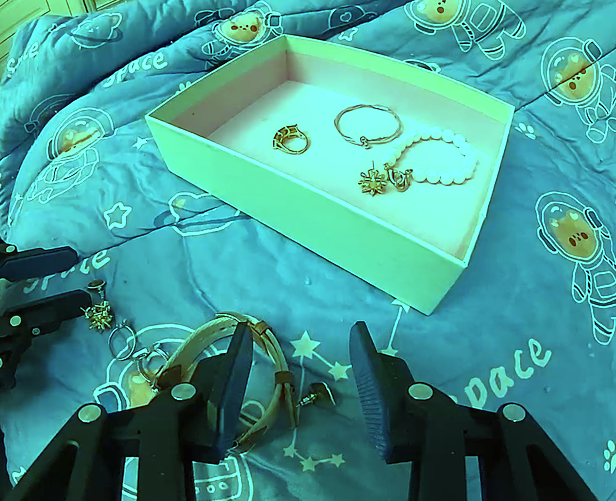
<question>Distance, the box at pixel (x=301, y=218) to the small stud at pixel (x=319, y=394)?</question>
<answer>3.2 inches</answer>
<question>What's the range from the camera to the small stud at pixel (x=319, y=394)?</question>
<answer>5.2 inches</answer>
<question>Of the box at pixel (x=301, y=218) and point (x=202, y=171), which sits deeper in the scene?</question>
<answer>point (x=202, y=171)</answer>
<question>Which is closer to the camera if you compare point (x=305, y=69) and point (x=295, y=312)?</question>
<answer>point (x=295, y=312)</answer>
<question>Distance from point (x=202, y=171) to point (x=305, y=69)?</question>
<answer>5.9 inches</answer>
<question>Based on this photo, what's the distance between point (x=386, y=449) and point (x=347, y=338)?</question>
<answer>3.2 inches</answer>
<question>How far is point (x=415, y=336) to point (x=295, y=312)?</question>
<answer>2.3 inches</answer>
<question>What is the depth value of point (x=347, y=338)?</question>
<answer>5.7 inches</answer>
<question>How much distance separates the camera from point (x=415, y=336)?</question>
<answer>5.7 inches</answer>
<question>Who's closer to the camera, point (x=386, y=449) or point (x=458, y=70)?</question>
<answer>point (x=386, y=449)</answer>
